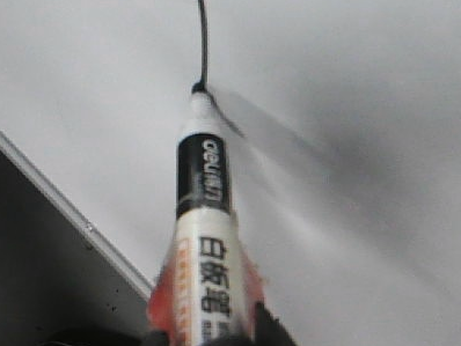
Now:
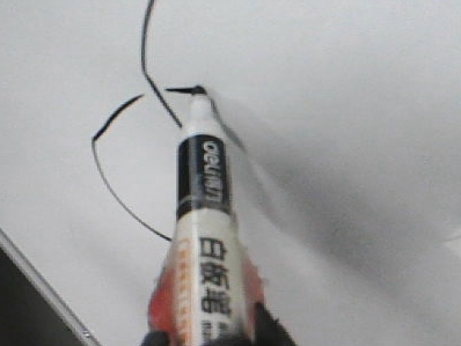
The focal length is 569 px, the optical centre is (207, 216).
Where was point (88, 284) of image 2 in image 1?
[87, 165]
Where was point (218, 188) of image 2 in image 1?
moved
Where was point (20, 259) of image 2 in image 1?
[15, 150]
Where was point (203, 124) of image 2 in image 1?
moved
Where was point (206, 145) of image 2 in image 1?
moved
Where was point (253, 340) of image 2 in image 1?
on the gripper
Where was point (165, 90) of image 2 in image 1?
out of view
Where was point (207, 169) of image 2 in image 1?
moved
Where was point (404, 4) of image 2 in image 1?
out of view
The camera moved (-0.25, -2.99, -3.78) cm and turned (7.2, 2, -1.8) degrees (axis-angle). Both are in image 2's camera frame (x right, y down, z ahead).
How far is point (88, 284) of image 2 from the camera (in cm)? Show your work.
Match in image 1: (87, 165)
Lens distortion: small
Without the rotation = (87, 165) rotated by (-7.2, -2, 1.8) degrees = (67, 232)
Parallax in y = 232 − 284 = -52 px
Pixels from centre = 232 − 216 = 16 px
Depth = (focal length × move down − pixels from centre × move ahead) / parallax = (569 × (-2.99) − 16 × (-3.78)) / (-52) = (-1701.31 − (-60.48)) / (-52) = -1640.83 / (-52) = 31.6 cm
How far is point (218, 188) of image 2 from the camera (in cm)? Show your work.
Match in image 1: it moved, so can't triangulate
Depth by eye ≈ 14.5 cm
